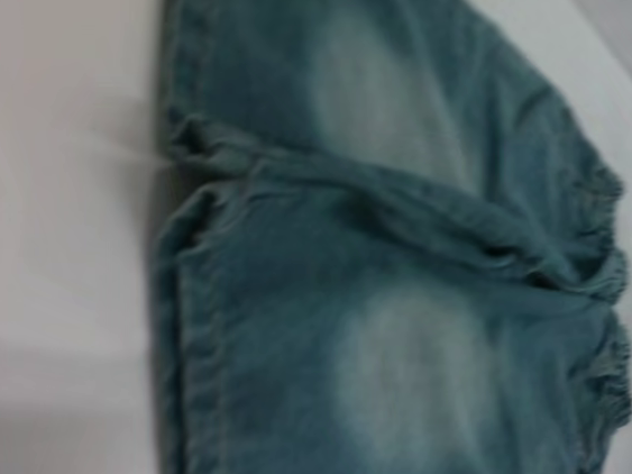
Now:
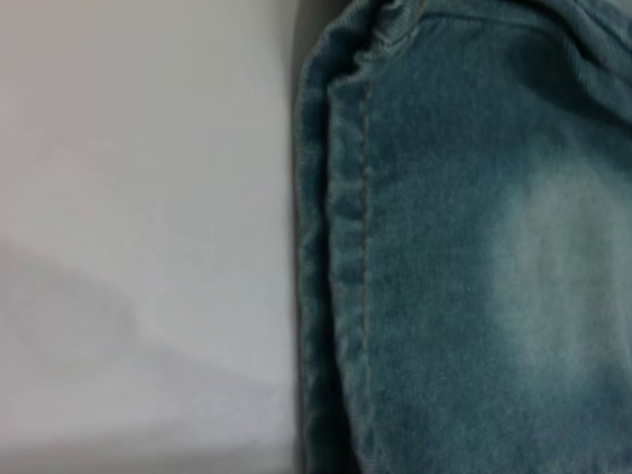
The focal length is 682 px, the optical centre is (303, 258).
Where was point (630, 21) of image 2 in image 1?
[423, 183]
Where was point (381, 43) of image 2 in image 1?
[212, 228]
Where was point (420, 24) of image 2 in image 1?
[249, 205]
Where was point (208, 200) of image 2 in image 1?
[78, 356]
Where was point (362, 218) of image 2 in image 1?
[213, 354]
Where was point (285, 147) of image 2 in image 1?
[145, 305]
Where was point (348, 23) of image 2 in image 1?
[187, 213]
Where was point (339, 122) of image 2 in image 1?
[188, 283]
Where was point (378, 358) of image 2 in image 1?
[235, 470]
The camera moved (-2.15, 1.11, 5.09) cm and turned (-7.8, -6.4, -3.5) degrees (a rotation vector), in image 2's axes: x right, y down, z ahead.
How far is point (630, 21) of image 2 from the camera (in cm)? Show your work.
Same point in image 1: (423, 183)
Lens distortion: small
Corrected for the turn = (423, 183) rotated by (7.8, 6.4, 3.5) degrees = (515, 94)
Disparity in x = 515 - 630 = -115 px
Pixels from centre = 515 - 303 = 212 px
Depth = (focal length * move right - pixels from centre * move ahead) / disparity = (682 * (-2.15) - 212 * 5.09) / (-115) = (-1466.3 - 1079.08) / (-115) = -2545.38 / (-115) = 22.1 cm
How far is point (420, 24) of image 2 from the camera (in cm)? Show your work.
Same point in image 1: (249, 205)
Lens distortion: small
Corrected for the turn = (249, 205) rotated by (7.8, 6.4, 3.5) degrees = (331, 109)
Disparity in x = 331 - 420 = -89 px
Pixels from centre = 331 - 303 = 28 px
Depth = (focal length * move right - pixels from centre * move ahead) / disparity = (682 * (-2.15) - 28 * 5.09) / (-89) = (-1466.3 - 142.52) / (-89) = -1608.82 / (-89) = 18.1 cm
